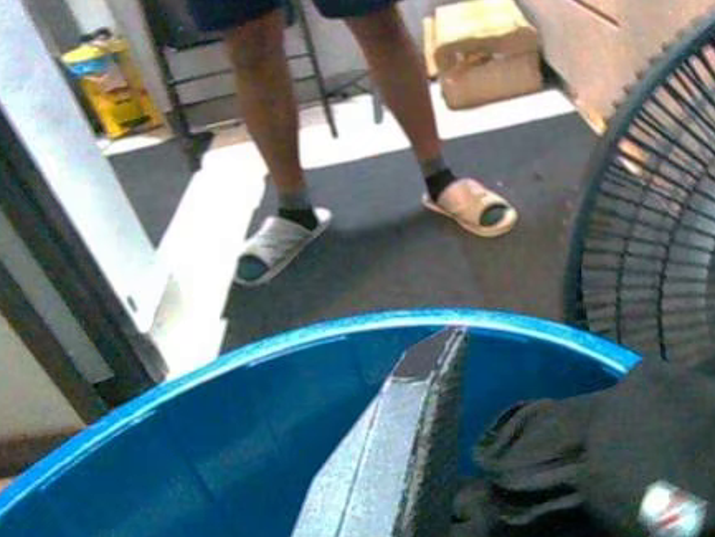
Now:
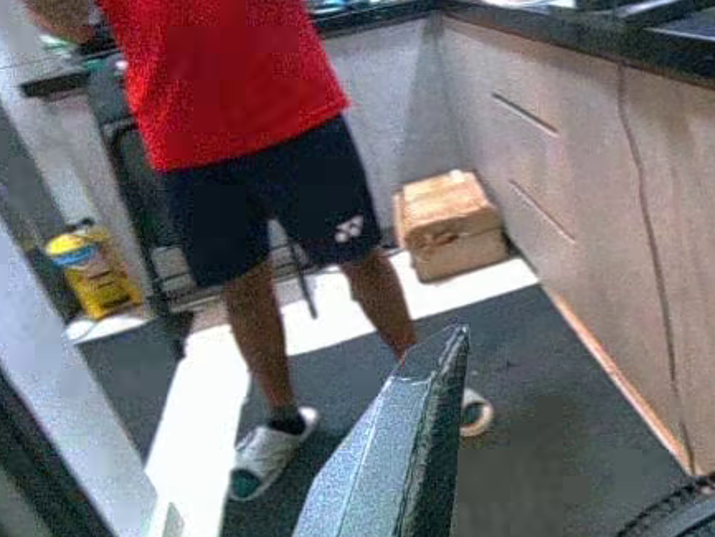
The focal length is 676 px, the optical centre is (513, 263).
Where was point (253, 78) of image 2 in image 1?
out of view
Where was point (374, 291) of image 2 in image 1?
[395, 70]
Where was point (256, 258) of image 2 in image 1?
[266, 3]
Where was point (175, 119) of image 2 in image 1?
out of view
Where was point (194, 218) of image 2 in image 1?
out of view
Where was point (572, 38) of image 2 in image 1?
out of view
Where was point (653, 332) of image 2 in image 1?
hidden
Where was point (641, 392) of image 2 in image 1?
hidden
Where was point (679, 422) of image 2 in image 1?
out of view
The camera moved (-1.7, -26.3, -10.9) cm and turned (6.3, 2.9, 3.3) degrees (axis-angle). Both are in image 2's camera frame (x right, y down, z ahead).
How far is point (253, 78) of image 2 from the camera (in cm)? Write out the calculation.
In image 1: out of view, so can't triangulate
Depth ≈ 106.7 cm
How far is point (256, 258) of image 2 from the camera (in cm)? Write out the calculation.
In image 1: (266, 3)
Lens distortion: small
Corrected for the turn = (266, 3) rotated by (-6.3, -2.9, -3.3) degrees = (223, 96)
Shift in y = 96 − 258 = -162 px
Pixels from centre = 96 − 263 = -167 px
Depth = (focal length × move down − pixels from centre × move ahead) ÷ shift = (676 × (-26.3) − (-167) × (-10.9)) ÷ (-162) = (-17778.8 − 1820.3) ÷ (-162) = -19599.1 ÷ (-162) = 121.0 cm
